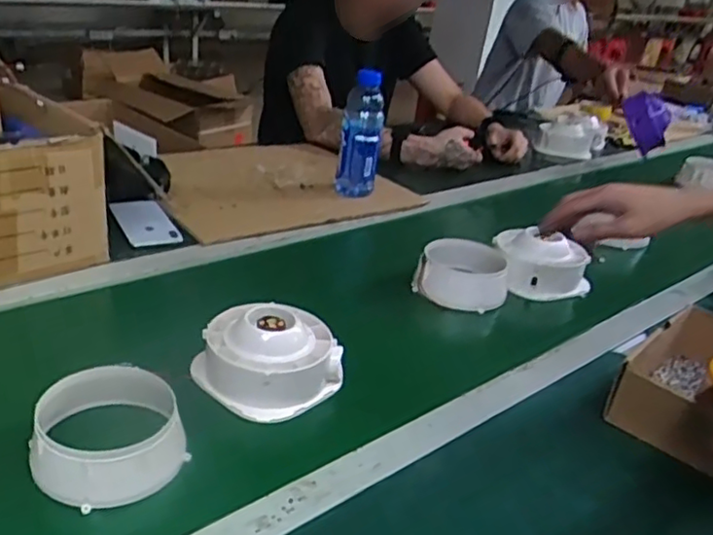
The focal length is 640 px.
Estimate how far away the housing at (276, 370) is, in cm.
66.6
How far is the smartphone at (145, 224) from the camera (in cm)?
94.9
